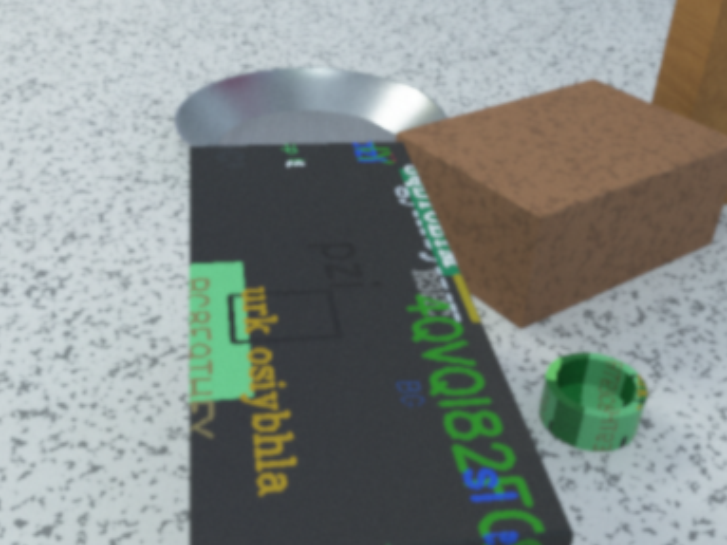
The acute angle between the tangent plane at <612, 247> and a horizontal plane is 90°.
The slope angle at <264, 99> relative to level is 40°.
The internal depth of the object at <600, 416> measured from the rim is 12 millimetres.
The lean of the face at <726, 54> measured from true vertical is 0°.
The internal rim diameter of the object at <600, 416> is 29 millimetres.
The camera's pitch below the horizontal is 33°.
